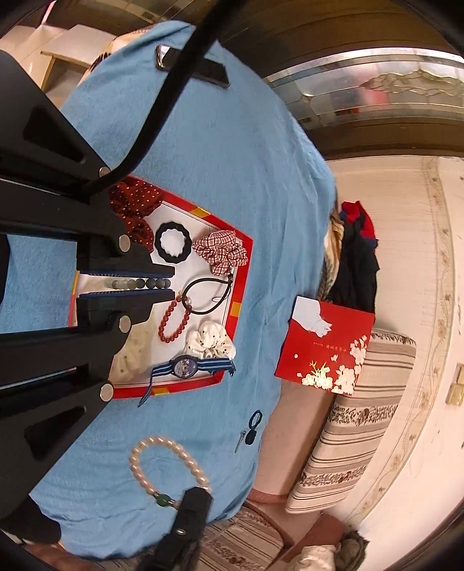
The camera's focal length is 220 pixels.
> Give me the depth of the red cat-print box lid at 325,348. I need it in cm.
~52 centimetres
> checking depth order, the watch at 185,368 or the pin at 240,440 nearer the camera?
the watch
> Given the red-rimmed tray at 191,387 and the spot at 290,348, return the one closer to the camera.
the red-rimmed tray at 191,387
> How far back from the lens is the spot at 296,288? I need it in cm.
~57 centimetres
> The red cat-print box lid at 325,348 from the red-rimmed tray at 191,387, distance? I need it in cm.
~38 centimetres
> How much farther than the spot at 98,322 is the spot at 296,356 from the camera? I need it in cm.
~48 centimetres
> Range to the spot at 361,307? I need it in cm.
~70 centimetres
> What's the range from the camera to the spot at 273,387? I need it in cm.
~58 centimetres
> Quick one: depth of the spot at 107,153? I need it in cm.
~20 centimetres
